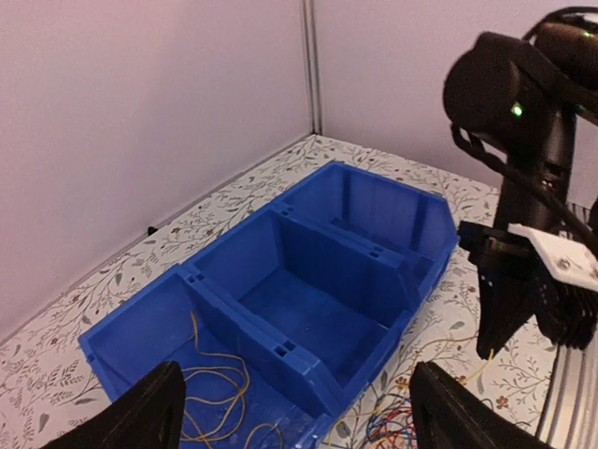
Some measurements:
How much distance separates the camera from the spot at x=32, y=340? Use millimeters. Close to 389 mm.
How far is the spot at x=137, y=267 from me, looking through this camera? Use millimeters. Depth: 522 mm.
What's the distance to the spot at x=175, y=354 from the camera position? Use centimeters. Roughly 38 cm.
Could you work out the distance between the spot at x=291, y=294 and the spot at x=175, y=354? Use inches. I get 7 in.
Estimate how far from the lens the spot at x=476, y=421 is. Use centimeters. The depth is 6 cm.
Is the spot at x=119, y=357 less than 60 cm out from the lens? yes
